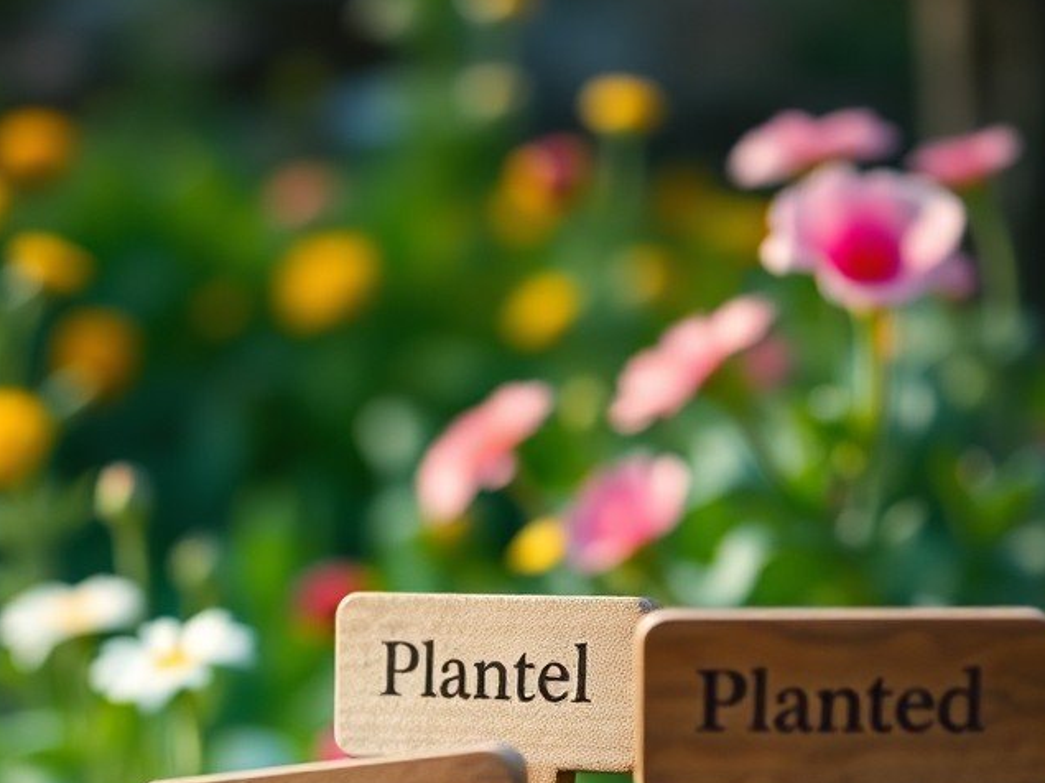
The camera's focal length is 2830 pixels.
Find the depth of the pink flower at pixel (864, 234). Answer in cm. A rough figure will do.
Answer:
Looks like 86 cm.
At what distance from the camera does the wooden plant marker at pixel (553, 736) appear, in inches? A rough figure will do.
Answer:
About 23 in from the camera.
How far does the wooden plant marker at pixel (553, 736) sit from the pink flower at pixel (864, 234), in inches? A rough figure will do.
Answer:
It comes to 13 in.
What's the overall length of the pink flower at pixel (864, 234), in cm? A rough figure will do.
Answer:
Estimated 6 cm.
